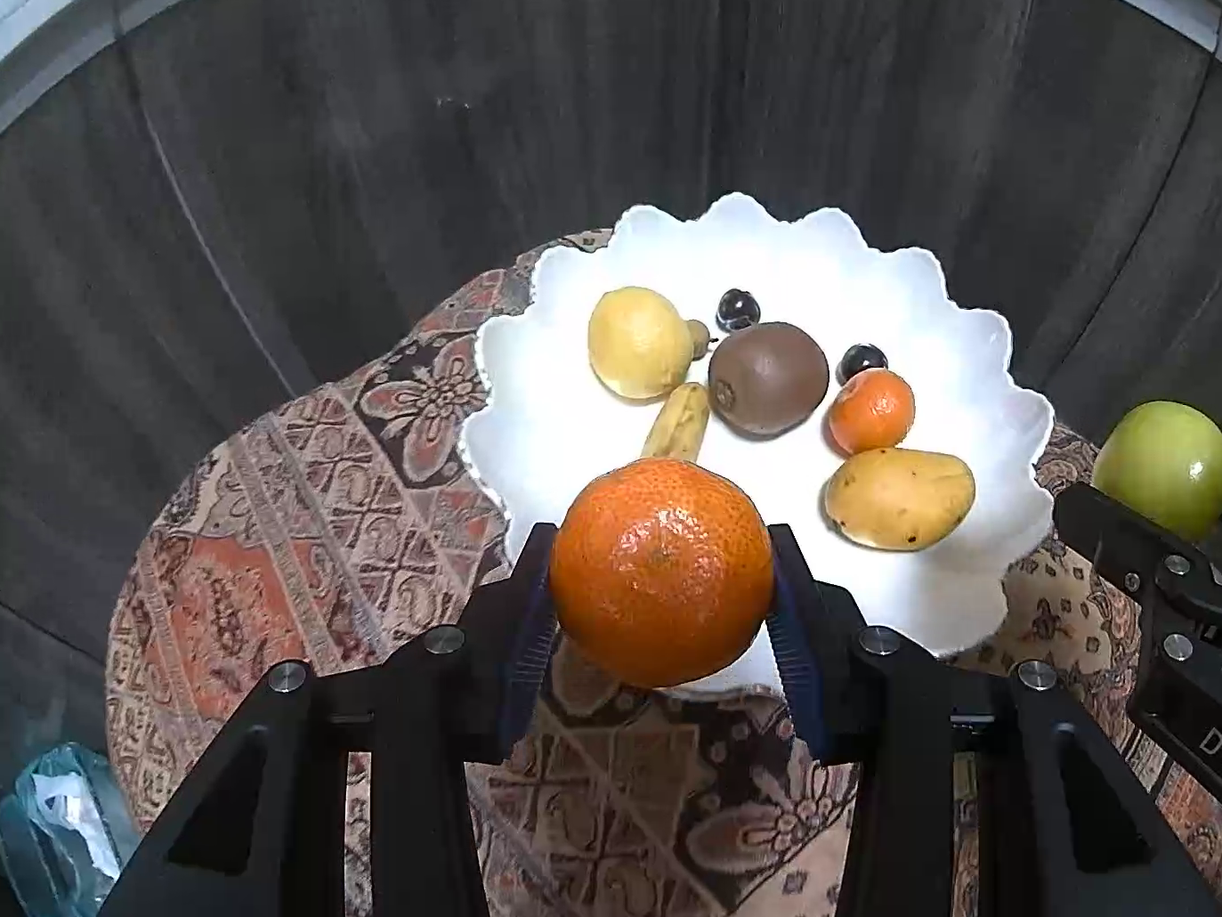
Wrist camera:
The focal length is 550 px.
Prompt: When the small banana is moved to the yellow pear-like fruit at (900, 496), does it go right or left in the photo?
Response: right

Prompt: Does the kiwi have a width below 20 cm? (Y/N)
Response: Y

Prompt: Starting from the yellow pear-like fruit at (900, 496), which way in the image do you go to reach the lemon: up or down?
Response: up

Prompt: Which horizontal direction in the frame leads the small mandarin to the small banana?
Response: left

Prompt: From the camera's view, to reach the lemon, which way must the white scalloped plate at (960, 363) travel horizontally?
Response: left

Prompt: What horizontal direction, left or right, takes the patterned cloth at (310, 506) to the small mandarin in this picture?
Response: right

Prompt: what move in the camera's directions, left/right, up/down and forward/back, gets the yellow pear-like fruit at (900, 496) to where the kiwi at (767, 377) is? Answer in cm. Use signs: + is right and up and forward.
Response: [-5.7, 5.4, 3.3]

